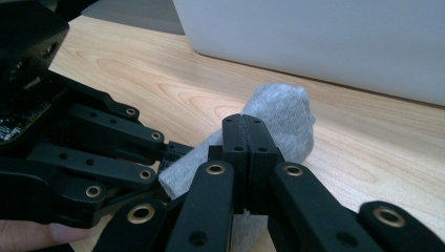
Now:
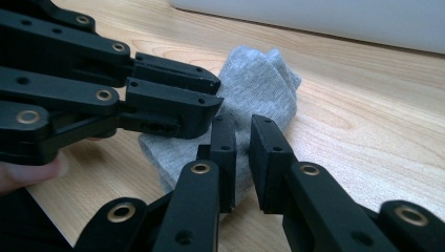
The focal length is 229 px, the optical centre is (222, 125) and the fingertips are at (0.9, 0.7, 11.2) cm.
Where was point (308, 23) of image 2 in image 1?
[325, 73]
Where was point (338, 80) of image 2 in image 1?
[360, 131]
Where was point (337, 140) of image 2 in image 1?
[364, 194]
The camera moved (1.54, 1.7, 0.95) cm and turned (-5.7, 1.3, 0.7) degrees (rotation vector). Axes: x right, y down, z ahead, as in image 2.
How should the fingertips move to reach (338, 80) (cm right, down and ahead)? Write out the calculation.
Same point in image 1: (360, 131)
Lens distortion: small
Corrected for the turn = (360, 131) rotated by (5.7, -1.3, -0.7) degrees = (353, 107)
Parallax in y = 107 - 80 = 27 px
Pixels from centre = 107 - 125 = -18 px
Depth = (focal length × move down - pixels from centre × move ahead) / parallax = (229 × 1.7 - (-18) × 0.95) / 27 = (389.3 - (-17.1)) / 27 = 406.4 / 27 = 15.1 cm
Right of the camera = (x - centre x) × depth / focal length = (338 - 222) × 15.1 / 229 = 7.6 cm
Down from the camera = (y - centre y) × depth / focal length = (80 - 125) × 15.1 / 229 = -3.0 cm
From the fingertips = (right, down, depth) - fingertips = (7.6, -3.0, 15.1) - (0.9, 0.7, 11.2) = (6.7, -3.7, 3.9) cm
Between the fingers? no
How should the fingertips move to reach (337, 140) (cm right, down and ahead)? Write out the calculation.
Same point in image 1: (364, 194)
Lens distortion: small
Corrected for the turn = (364, 194) rotated by (5.7, -1.3, -0.7) degrees = (354, 167)
Parallax in y = 167 - 140 = 27 px
Pixels from centre = 167 - 125 = 42 px
Depth = (focal length × move down - pixels from centre × move ahead) / parallax = (229 × 1.7 - 42 × 0.95) / 27 = (389.3 - 39.9) / 27 = 349.4 / 27 = 12.9 cm
Right of the camera = (x - centre x) × depth / focal length = (337 - 222) × 12.9 / 229 = 6.5 cm
Down from the camera = (y - centre y) × depth / focal length = (140 - 125) × 12.9 / 229 = 0.8 cm
From the fingertips = (right, down, depth) - fingertips = (6.5, 0.8, 12.9) - (0.9, 0.7, 11.2) = (5.6, 0.1, 1.7) cm
Between the fingers? no
